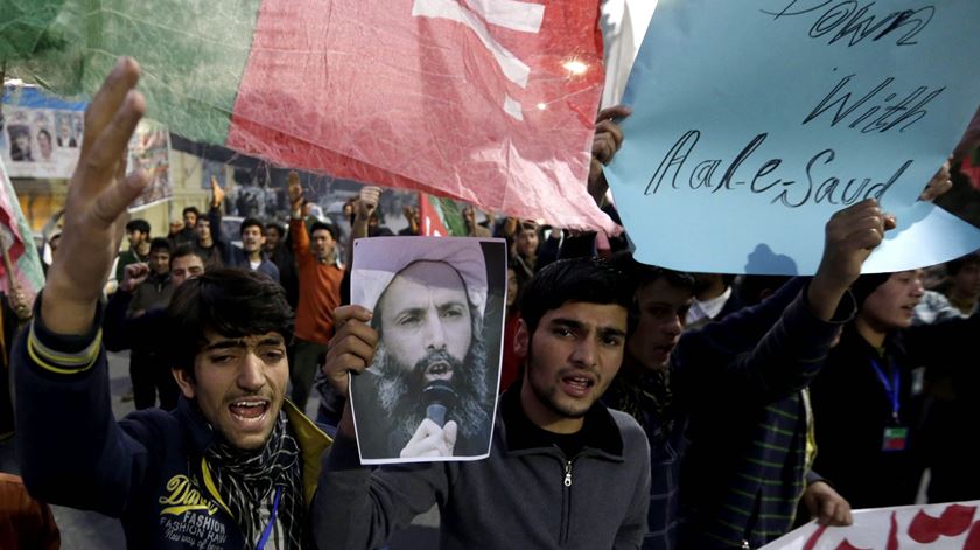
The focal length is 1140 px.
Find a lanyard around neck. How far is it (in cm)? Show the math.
Position in the image: (889, 387)
Edges: (874, 360), (897, 420)
Apparent size = √((897 − 874)² + (420 − 360)²) = 64 px
Real size ≈ 17.8 cm
Depth = focal length × real size ÷ apparent size = 1140 × 17.8 ÷ 64 = 317.1 cm
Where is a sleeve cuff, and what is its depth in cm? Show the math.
Position in the image: (63, 345)
Edges: (27, 338), (99, 352)
Apparent size = √((99 − 27)² + (352 − 338)²) = 73 px
Real size ≈ 9.5 cm
Depth = focal length × real size ÷ apparent size = 1140 × 9.5 ÷ 73 = 148.4 cm
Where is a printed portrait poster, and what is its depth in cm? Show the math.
Position in the image: (429, 347)
Edges: (420, 461), (436, 237)
Apparent size = √((436 − 420)² + (461 − 237)²) = 225 px
Real size ≈ 35.6 cm
Depth = focal length × real size ÷ apparent size = 1140 × 35.6 ÷ 225 = 180.4 cm
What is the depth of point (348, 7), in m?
1.628
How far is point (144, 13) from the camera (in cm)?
150.5
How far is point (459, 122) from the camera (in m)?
1.705
